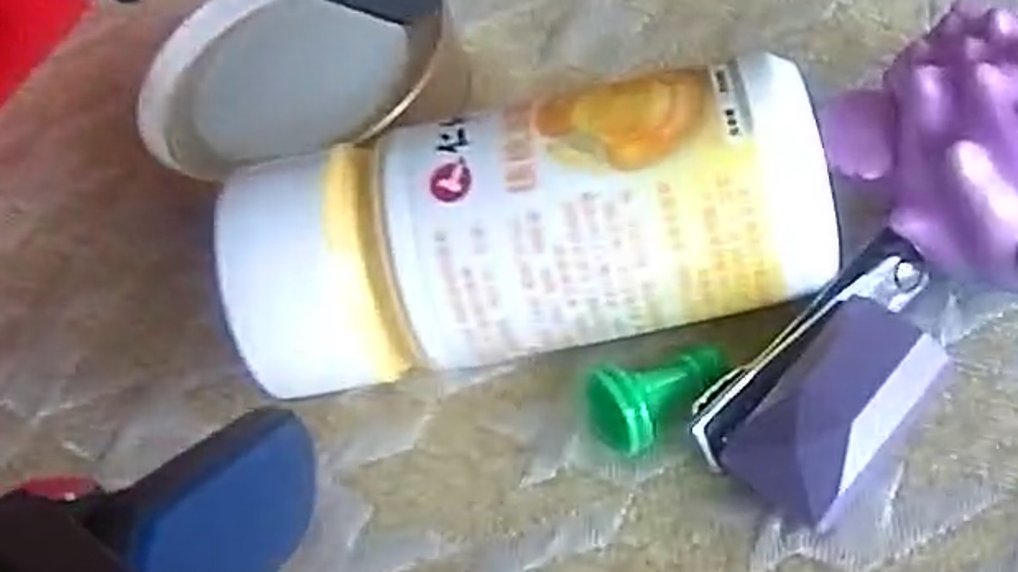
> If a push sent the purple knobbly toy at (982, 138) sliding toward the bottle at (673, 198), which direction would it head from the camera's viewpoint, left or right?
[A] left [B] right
A
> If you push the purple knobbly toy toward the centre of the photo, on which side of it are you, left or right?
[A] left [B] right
B
